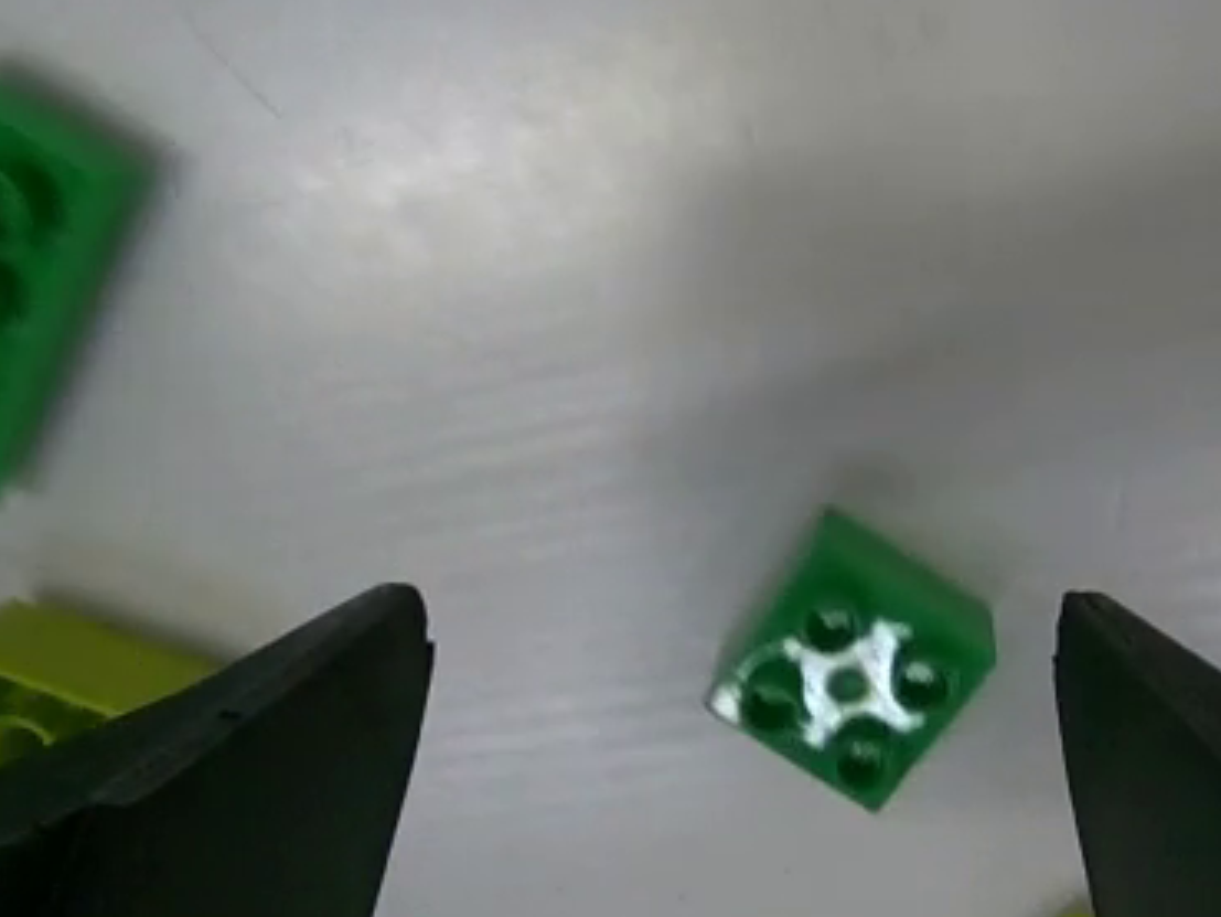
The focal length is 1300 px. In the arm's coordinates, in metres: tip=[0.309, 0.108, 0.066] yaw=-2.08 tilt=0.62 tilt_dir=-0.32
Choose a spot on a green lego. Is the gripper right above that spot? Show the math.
Green lego: pixel (865, 660)
Spot straight below the gripper: (799, 486)
Gap right in the image ≈ 0.012 m
Gap up in the image ≈ -0.021 m
Image right, in the arm's axes = (cos(yaw), sin(yaw)) = (cos(-2.08), sin(-2.08)) = (-0.487, -0.873)
Image up, in the arm's axes = (-sin(yaw), cos(yaw)) = (0.873, -0.487)
Move = gap right × image right + gap up × image up = 0.012 × (-0.487, -0.873) + (-0.021) × (0.873, -0.487) = (-0.024, 0.000) m
New position = tip + move = (0.309, 0.108) + (-0.024, 0.000) = (0.285, 0.108) m
Length of the move = √((-0.024)² + 0.000²) = 0.024 m
Lined up (within 0.02 m)? 0.024 ≥ 0.02, so no
